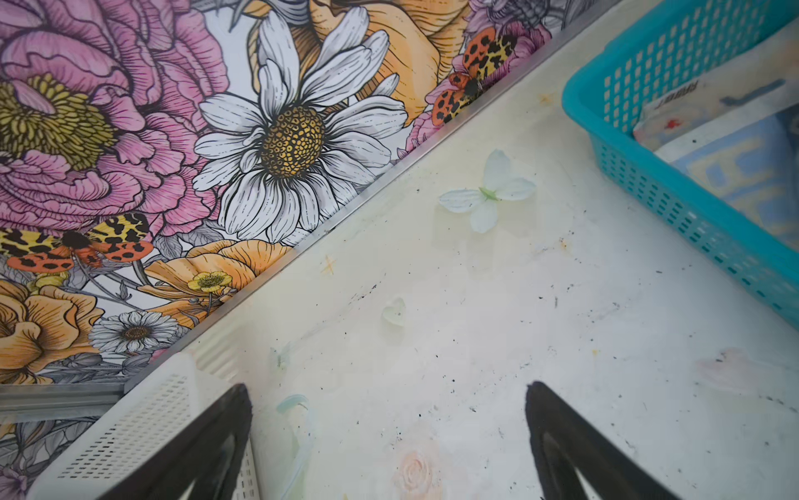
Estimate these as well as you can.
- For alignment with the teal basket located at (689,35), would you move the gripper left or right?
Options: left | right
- right
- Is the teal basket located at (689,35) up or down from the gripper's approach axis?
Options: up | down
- up
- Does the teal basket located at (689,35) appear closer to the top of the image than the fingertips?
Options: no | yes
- yes
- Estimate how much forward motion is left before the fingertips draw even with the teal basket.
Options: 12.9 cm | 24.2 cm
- 24.2 cm
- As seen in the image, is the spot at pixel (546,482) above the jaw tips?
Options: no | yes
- no
